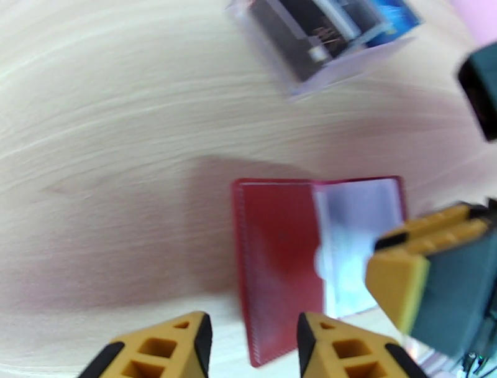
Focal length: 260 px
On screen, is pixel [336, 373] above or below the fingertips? Below.
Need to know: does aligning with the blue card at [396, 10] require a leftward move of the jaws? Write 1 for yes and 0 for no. 0
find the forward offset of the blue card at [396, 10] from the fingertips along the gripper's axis Approx. 12.8 cm.
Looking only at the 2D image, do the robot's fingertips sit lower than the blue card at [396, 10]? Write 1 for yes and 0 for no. 1.
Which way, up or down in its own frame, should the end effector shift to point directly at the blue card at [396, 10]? Up.
